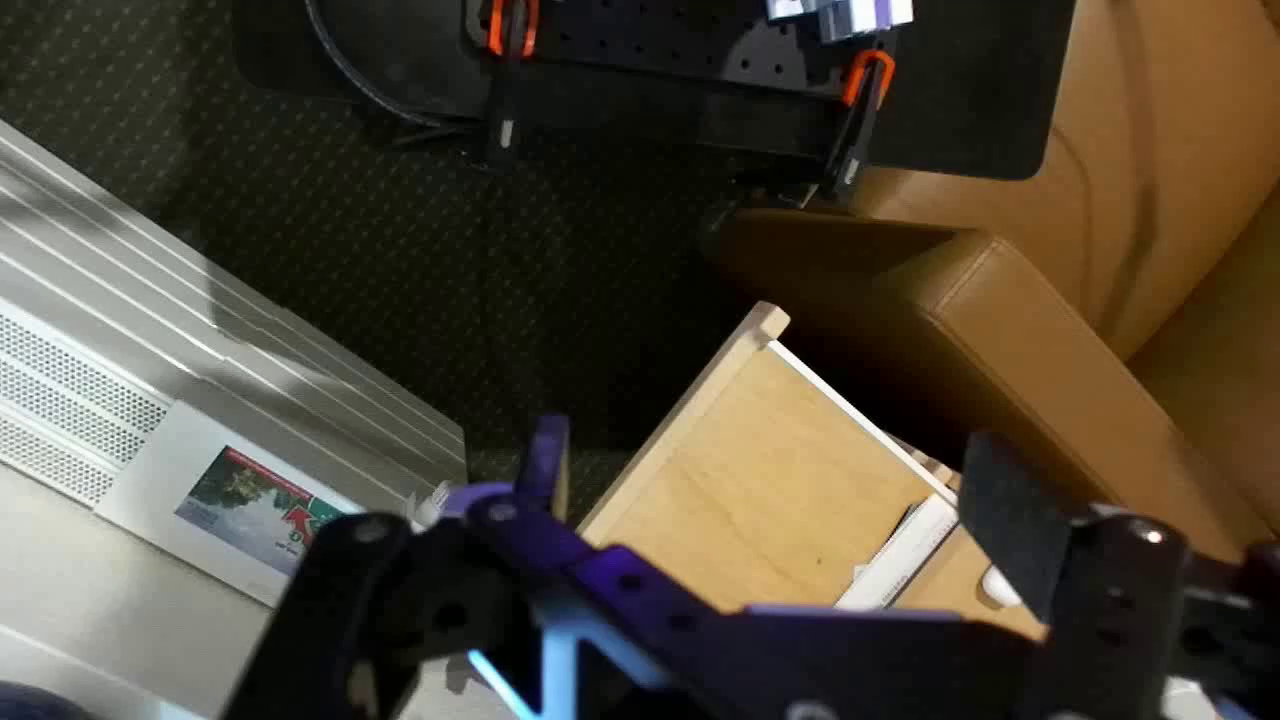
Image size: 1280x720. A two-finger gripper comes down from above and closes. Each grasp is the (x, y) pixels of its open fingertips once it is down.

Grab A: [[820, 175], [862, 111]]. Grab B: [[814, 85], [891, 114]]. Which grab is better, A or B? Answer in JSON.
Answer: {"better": "B", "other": "too_narrow"}

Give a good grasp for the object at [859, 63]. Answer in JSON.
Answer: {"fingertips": [[805, 116], [883, 141]]}

